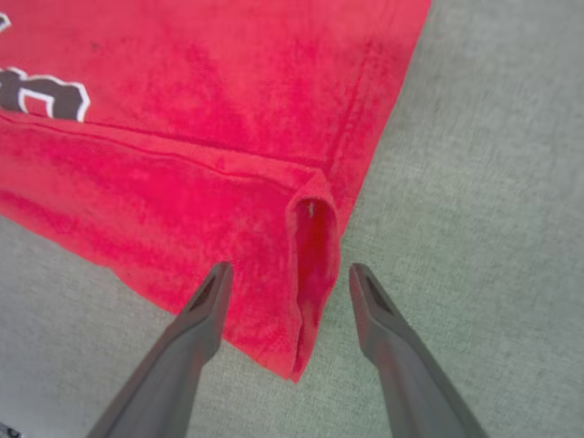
Of the surface at column 134, row 60 and the surface at column 485, row 334, the one nearer the lens is the surface at column 485, row 334.
The surface at column 460, row 40 lies at roughly 14.8 cm from the camera.
From the lens, the surface at column 460, row 271 is about 13.7 cm away.
